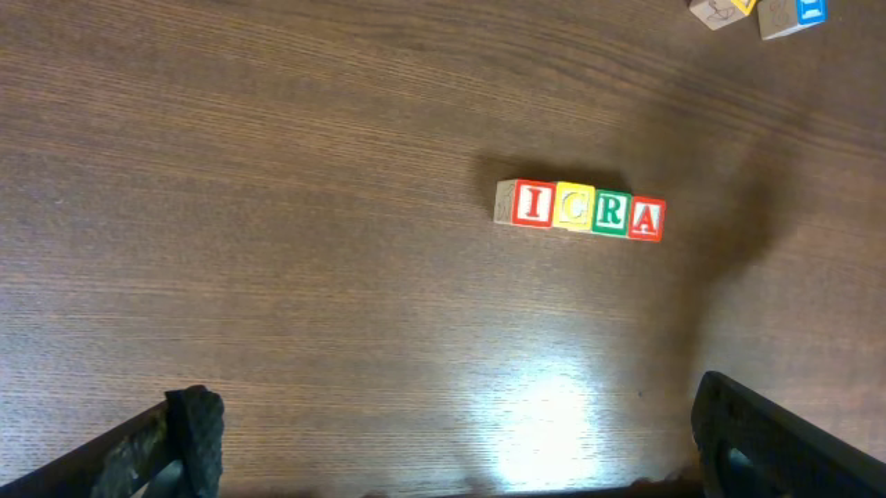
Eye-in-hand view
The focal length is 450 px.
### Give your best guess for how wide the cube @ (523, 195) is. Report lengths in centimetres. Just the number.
3.8

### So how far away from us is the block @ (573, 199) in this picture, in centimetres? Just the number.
30.2

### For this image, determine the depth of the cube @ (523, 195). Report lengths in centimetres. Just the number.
29.3

